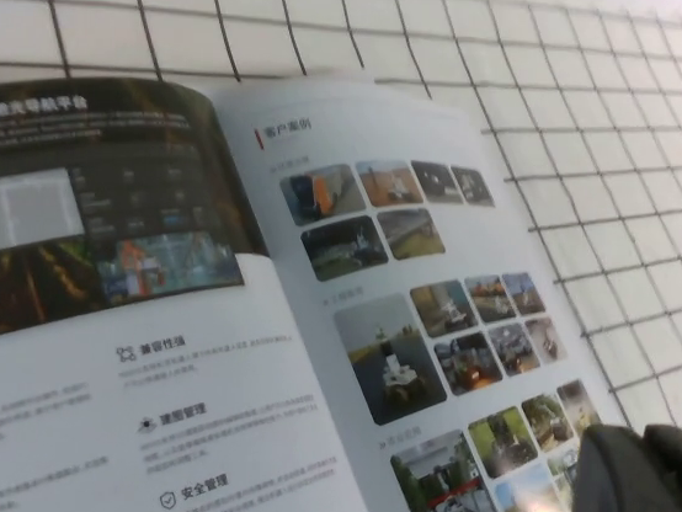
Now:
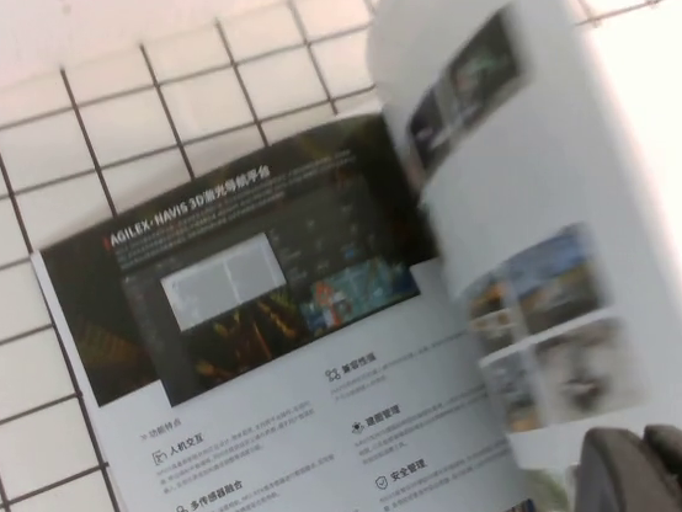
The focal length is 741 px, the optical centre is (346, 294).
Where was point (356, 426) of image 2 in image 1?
[145, 423]
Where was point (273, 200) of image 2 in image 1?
[86, 136]
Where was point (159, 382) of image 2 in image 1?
out of view
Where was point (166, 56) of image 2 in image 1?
out of view
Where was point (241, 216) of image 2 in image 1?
[38, 143]
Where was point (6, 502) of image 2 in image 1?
out of view
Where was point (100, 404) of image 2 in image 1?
out of view
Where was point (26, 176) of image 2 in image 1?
out of view
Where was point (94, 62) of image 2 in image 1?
out of view
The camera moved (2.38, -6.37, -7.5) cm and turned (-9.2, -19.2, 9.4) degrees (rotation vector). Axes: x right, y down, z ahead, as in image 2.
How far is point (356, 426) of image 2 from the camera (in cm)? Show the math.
Same point in image 1: (145, 423)
Lens distortion: small
With the camera's turn undone = (145, 423) rotated by (9.2, 19.2, -9.4) degrees = (412, 310)
Disparity in y = 310 - 426 = -116 px
Pixels from centre = 310 - 294 = 16 px
Depth = (focal length * move down - pixels from centre * move ahead) / disparity = (741 * (-6.37) - 16 * (-7.5)) / (-116) = (-4720.17 - (-120)) / (-116) = -4600.17 / (-116) = 39.7 cm
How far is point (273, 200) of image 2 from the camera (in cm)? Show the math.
Same point in image 1: (86, 136)
Lens distortion: small
With the camera's turn undone = (86, 136) rotated by (9.2, 19.2, -9.4) degrees = (307, 45)
Disparity in y = 45 - 200 = -155 px
Pixels from centre = 45 - 294 = -249 px
Depth = (focal length * move down - pixels from centre * move ahead) / disparity = (741 * (-6.37) - (-249) * (-7.5)) / (-155) = (-4720.17 - 1867.5) / (-155) = -6587.67 / (-155) = 42.5 cm
